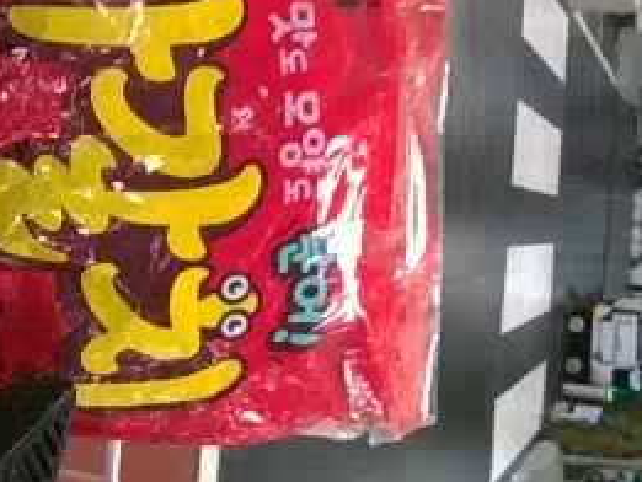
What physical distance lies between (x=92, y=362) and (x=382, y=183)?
2.73 inches

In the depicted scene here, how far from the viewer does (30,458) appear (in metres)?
0.153

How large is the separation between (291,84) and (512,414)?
6171 mm

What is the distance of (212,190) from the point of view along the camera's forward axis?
0.648 ft

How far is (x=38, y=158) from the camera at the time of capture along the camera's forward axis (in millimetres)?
191

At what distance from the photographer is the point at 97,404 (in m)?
0.210

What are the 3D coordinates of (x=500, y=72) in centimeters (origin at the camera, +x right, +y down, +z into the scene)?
(99.6, -93.9, 527.8)

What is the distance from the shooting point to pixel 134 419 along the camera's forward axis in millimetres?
215

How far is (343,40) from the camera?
0.671 ft

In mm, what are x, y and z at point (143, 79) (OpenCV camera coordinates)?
(-34, -32, 192)

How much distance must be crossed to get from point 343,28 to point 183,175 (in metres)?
0.046

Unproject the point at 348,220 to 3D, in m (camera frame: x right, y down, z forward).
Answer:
(0.006, -0.005, 0.210)

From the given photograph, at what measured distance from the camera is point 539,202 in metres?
6.478

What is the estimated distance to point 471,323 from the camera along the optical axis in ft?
16.765

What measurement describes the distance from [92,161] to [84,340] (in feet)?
0.118

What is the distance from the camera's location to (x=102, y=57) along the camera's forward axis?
19.0 centimetres

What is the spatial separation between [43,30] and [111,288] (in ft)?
0.169

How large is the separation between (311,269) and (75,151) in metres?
0.053
